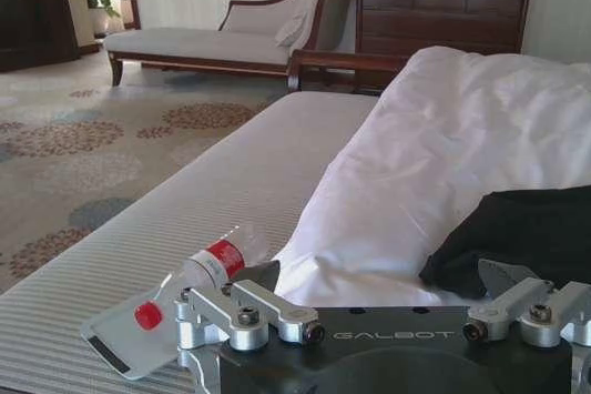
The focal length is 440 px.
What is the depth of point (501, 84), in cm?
114.1
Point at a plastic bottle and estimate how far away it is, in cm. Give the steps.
Position in the image: (215, 265)
Edges: (134, 316), (262, 236)
Size in pixels = sqrt((262 - 134)^2 + (316 - 236)^2) = 151 px
Real size ≈ 20.8 cm
Distance from the camera = focal length * real size / size in pixels = 440 * 20.8 / 151 = 60.6 cm
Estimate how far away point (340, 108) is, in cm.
153.1
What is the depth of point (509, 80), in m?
1.19
